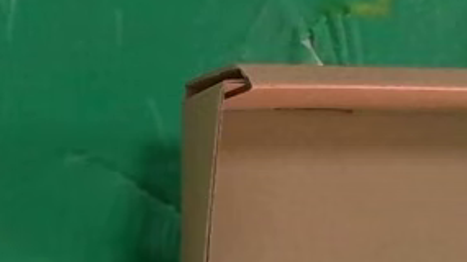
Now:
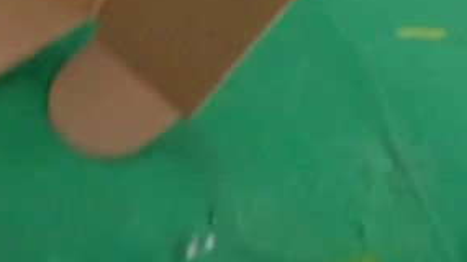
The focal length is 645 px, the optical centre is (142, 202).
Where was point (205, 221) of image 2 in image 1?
out of view
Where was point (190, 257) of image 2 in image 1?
out of view
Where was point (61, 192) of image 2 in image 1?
out of view
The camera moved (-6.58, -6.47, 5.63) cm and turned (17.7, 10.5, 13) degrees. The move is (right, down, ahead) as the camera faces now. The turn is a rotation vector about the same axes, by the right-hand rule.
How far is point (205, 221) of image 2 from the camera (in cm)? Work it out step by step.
Match in image 1: out of view, so can't triangulate
Depth by eye ~ 25.5 cm
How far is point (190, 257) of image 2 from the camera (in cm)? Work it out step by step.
Match in image 1: out of view, so can't triangulate
Depth by eye ~ 24.4 cm
